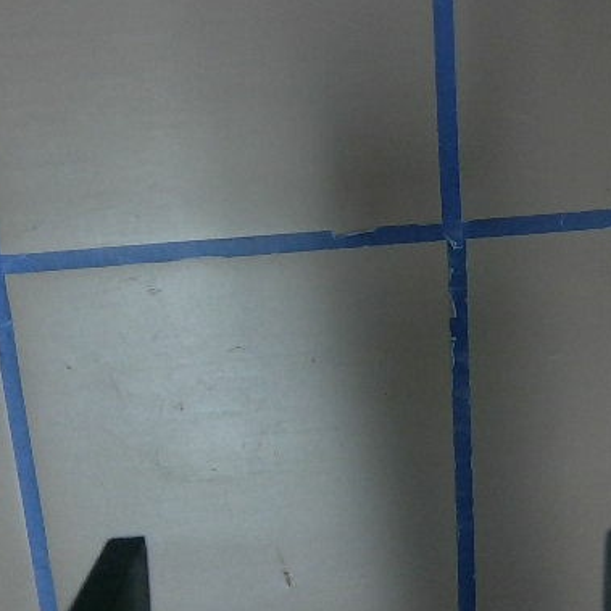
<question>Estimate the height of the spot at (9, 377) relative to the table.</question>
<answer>about 0 millimetres</answer>
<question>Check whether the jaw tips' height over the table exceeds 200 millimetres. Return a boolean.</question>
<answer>true</answer>
